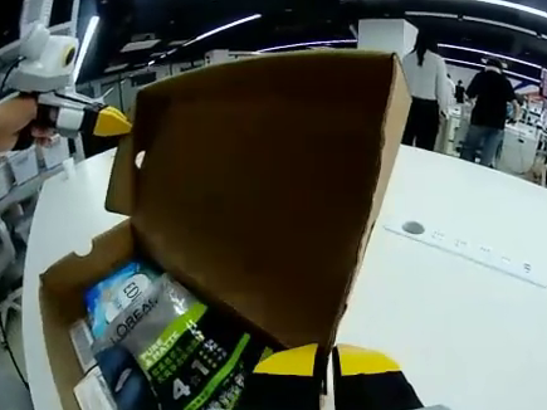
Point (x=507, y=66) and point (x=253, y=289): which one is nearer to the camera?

point (x=253, y=289)

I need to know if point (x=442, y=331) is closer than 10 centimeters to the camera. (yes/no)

no

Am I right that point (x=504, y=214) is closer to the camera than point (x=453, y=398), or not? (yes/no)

no

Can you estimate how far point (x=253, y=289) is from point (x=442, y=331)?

roughly 20.7 centimeters

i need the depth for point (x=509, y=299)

roughly 22.0 centimeters

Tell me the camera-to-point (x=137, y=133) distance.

roughly 28.0 centimeters

